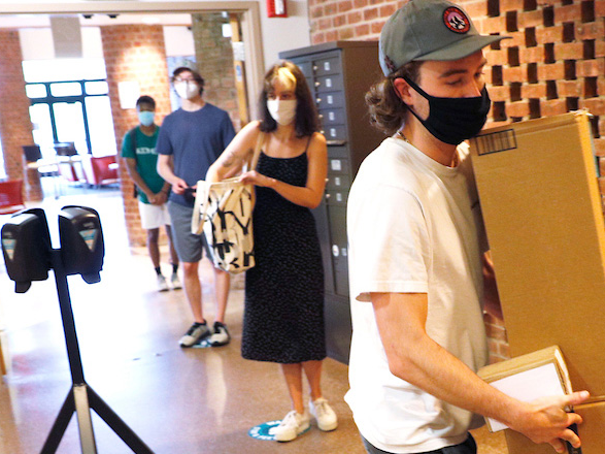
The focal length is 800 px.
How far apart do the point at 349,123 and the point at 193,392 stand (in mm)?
1593

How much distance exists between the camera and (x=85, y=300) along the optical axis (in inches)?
258

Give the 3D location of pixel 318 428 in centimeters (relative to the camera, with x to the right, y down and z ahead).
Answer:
(7, 88, 351)

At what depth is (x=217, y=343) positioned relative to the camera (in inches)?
194

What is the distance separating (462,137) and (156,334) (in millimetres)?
4247

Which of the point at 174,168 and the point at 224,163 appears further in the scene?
the point at 174,168

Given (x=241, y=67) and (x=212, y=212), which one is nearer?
(x=212, y=212)

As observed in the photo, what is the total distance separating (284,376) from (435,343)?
226 centimetres

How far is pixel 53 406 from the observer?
4.18m

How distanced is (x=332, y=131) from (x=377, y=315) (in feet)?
9.81

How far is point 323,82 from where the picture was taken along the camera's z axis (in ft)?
13.7

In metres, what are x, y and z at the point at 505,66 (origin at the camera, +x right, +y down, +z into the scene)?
(0.88, -0.70, 3.41)

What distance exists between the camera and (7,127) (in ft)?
53.3

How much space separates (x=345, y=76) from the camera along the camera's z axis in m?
3.97

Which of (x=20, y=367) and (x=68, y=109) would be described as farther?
(x=68, y=109)

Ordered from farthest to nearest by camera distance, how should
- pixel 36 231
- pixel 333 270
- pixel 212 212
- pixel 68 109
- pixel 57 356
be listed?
pixel 68 109, pixel 57 356, pixel 333 270, pixel 212 212, pixel 36 231

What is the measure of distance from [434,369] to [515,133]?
399 millimetres

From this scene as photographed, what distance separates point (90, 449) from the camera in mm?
2405

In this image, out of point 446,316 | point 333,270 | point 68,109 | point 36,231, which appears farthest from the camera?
point 68,109

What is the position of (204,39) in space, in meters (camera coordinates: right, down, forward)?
(-0.81, -1.56, 6.74)

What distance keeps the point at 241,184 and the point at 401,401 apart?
1.90m

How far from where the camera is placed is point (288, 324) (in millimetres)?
3341

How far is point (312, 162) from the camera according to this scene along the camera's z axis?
10.7 feet
